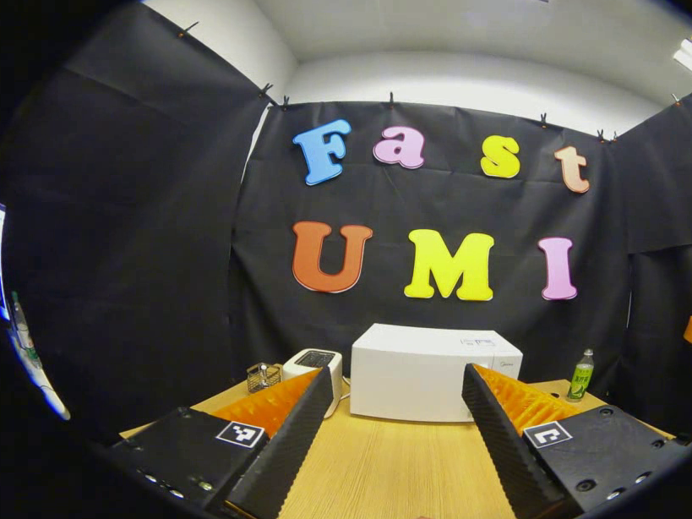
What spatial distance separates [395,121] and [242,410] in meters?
1.229

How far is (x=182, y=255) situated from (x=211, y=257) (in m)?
0.124

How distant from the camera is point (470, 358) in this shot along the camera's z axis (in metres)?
0.502

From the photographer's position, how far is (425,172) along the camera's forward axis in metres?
0.987

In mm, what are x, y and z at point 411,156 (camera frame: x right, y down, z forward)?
(249, -477, 1004)

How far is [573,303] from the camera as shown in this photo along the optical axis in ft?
2.503

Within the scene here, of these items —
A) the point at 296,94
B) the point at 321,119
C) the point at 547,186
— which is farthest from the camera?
the point at 296,94

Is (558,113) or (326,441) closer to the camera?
(326,441)

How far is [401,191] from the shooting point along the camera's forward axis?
1.002m

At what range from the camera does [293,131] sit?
110.1 cm

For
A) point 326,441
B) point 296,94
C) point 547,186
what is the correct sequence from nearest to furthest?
1. point 326,441
2. point 547,186
3. point 296,94

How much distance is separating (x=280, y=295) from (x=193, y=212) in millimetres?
474

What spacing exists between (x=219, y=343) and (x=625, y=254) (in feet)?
5.672

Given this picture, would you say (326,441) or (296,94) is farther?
(296,94)

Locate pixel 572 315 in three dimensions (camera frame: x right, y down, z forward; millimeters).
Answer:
(860, 264, 755)

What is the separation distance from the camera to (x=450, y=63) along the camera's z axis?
52.62 inches

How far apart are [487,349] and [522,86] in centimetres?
171.1

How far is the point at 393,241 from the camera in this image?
0.995 metres

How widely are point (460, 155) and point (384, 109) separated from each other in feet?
1.399

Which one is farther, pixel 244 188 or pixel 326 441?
pixel 244 188

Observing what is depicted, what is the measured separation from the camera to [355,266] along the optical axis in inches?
39.10

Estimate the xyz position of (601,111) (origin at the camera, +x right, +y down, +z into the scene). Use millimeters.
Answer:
(1440, -1033, 803)

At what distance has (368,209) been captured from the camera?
1.019 m
